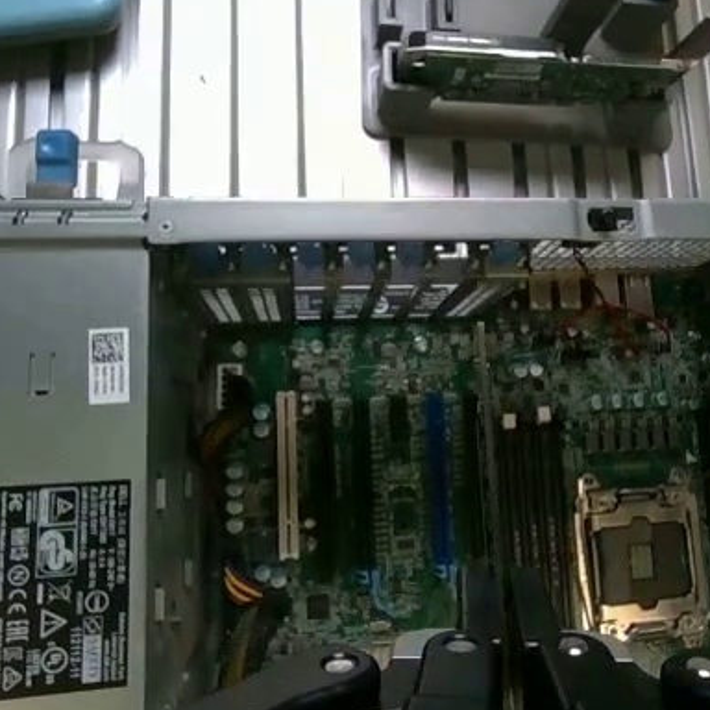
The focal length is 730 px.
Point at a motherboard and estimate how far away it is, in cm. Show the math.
Pixel: (379, 439)
Endpoints: (219, 495), (700, 484)
Size in the image = sqrt((700 - 219)^2 + (495 - 484)^2) = 481 px
True size ≈ 27.4 cm
Distance from the camera = focal length * true size / size in the image = 730 * 27.4 / 481 = 41.6 cm
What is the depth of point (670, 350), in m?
0.44
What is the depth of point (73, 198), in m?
0.26
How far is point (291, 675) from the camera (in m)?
0.10
